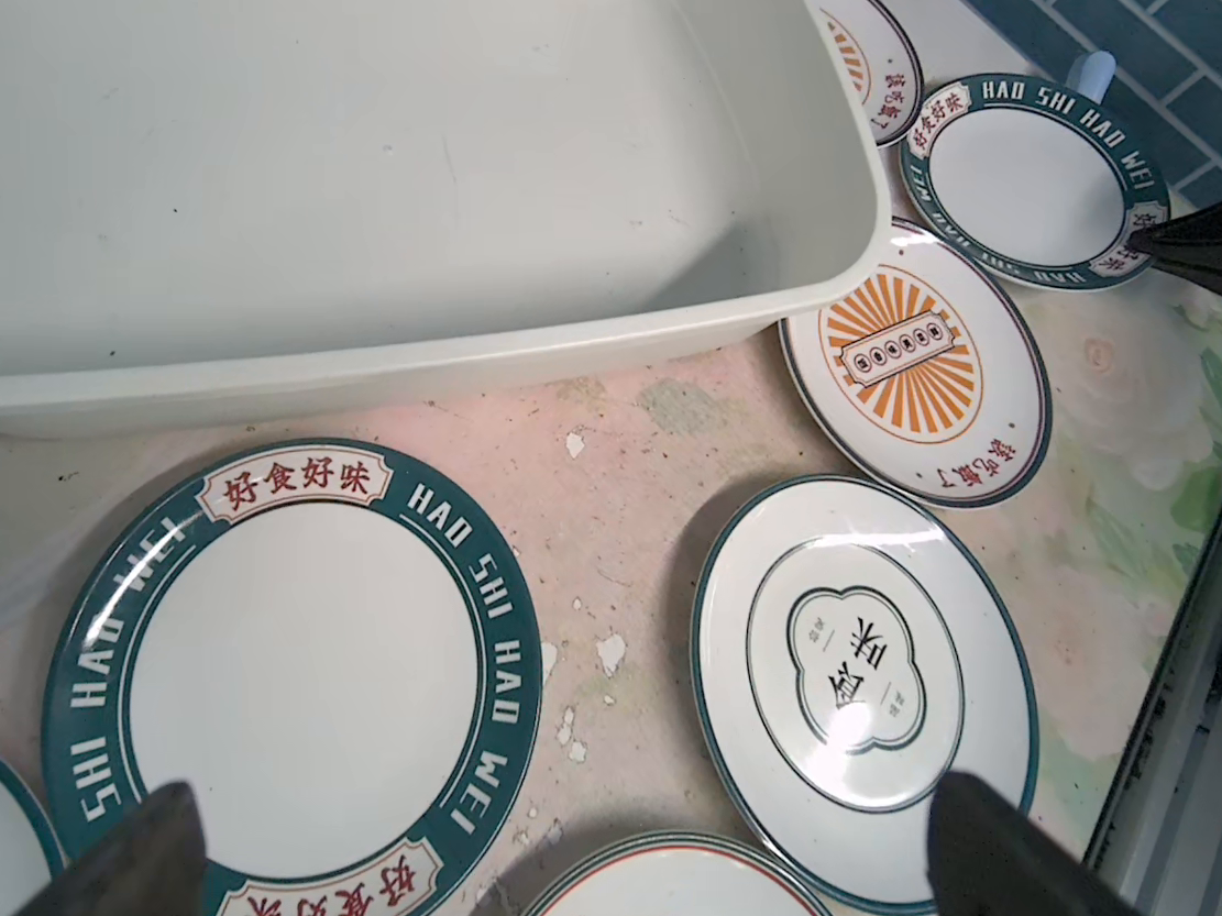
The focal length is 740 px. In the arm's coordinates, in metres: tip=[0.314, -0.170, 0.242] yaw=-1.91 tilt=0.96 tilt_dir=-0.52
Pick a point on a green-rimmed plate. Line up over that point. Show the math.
Green-rimmed plate: pixel (299, 639)
Going straight down, the gripper lands at: (406, 801)
Offset right in the image ≈ -0.048 m
Offset up in the image ≈ 0.054 m
Image right, in the arm's axes = (cos(yaw), sin(yaw)) = (cos(-1.91), sin(-1.91)) = (-0.333, -0.943)
Image up, in the arm's axes = (-sin(yaw), cos(yaw)) = (0.943, -0.333)
Move = offset right × image right + offset up × image up = -0.048 × (-0.333, -0.943) + 0.054 × (0.943, -0.333) = (0.067, 0.027) m
Goal = tip + move = (0.314, -0.170) + (0.067, 0.027) = (0.381, -0.143) m
Length of the move = √(0.067² + 0.027²) = 0.072 m
Lined up to begin with (within 0.02 m)? 0.072 ≥ 0.02, so no
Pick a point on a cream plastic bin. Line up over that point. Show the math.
Cream plastic bin: pixel (233, 89)
Going straight down, the gripper lands at: (406, 801)
Offset right in the image ≈ -0.119 m
Offset up in the image ≈ 0.308 m
Image right, in the arm's axes = (cos(yaw), sin(yaw)) = (cos(-1.91), sin(-1.91)) = (-0.333, -0.943)
Image up, in the arm's axes = (-sin(yaw), cos(yaw)) = (0.943, -0.333)
Move = offset right × image right + offset up × image up = -0.119 × (-0.333, -0.943) + 0.308 × (0.943, -0.333) = (0.330, 0.010) m
Goal = tip + move = (0.314, -0.170) + (0.330, 0.010) = (0.644, -0.160) m
Length of the move = √(0.330² + 0.010²) = 0.330 m
Lined up to begin with (within 0.02 m)? 0.330 ≥ 0.02, so no
